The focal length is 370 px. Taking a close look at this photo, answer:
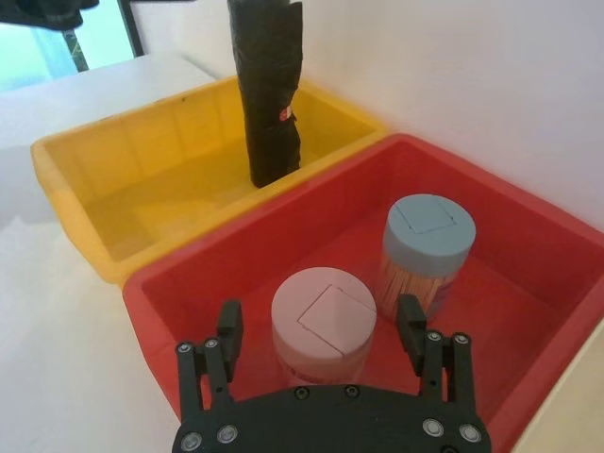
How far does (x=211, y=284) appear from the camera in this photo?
0.783ft

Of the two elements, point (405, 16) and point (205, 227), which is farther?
point (405, 16)

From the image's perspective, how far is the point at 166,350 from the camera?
0.17 metres

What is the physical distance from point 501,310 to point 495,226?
6.1cm

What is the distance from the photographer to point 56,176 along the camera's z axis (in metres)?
0.27

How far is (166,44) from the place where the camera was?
0.63m

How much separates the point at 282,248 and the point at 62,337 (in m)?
0.16

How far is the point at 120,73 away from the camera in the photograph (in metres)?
0.55

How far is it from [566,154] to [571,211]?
41 mm

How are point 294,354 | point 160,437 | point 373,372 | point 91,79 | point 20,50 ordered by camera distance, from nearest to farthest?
1. point 294,354
2. point 160,437
3. point 373,372
4. point 91,79
5. point 20,50

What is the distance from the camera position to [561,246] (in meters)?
0.24

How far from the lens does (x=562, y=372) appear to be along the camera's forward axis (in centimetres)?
16.2

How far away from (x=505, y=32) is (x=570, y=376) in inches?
8.62

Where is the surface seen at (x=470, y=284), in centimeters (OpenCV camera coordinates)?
(12.7, 4.4, 28.0)

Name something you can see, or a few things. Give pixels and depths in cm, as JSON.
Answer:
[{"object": "pink-lidded jar", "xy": [323, 322], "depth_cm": 16.9}, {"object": "blue-lidded jar", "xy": [429, 241], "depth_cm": 20.4}]

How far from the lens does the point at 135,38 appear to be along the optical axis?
2.327 ft

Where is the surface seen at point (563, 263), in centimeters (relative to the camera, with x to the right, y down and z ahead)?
(17.1, 2.5, 24.1)

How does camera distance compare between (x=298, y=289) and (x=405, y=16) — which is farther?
(x=405, y=16)
